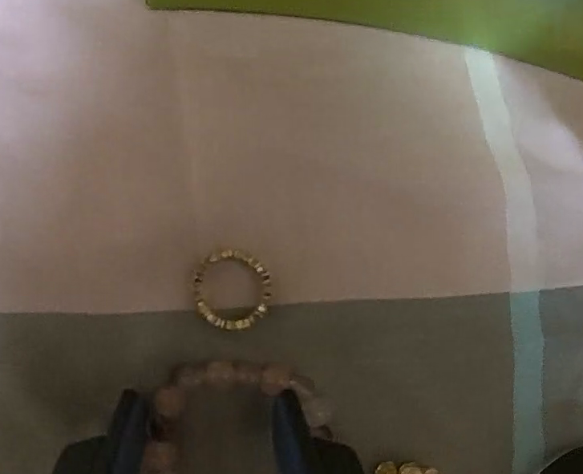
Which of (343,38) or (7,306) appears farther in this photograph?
(343,38)

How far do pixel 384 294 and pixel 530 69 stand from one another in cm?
13.1

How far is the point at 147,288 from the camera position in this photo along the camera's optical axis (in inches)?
5.07

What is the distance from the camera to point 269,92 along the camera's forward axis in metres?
0.15

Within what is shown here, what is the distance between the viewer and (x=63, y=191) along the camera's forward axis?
128 mm

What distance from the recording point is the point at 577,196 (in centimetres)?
18.5

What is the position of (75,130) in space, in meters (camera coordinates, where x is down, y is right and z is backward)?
(-0.032, -0.062, -0.133)

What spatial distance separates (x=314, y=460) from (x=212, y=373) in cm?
4.6

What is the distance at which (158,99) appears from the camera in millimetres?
142

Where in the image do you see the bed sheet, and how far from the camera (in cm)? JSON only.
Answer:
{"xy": [17, 154], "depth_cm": 12.6}

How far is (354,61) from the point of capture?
0.17m

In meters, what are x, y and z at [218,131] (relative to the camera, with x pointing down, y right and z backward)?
(-0.032, -0.021, -0.145)

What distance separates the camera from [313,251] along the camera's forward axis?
14.5 cm

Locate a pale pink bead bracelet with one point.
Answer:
(228,378)

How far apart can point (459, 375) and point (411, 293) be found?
0.104 feet

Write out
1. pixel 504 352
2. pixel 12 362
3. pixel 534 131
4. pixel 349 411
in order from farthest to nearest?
pixel 534 131
pixel 504 352
pixel 349 411
pixel 12 362

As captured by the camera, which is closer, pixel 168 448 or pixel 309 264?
pixel 168 448

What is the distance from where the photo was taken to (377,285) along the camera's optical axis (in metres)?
0.15
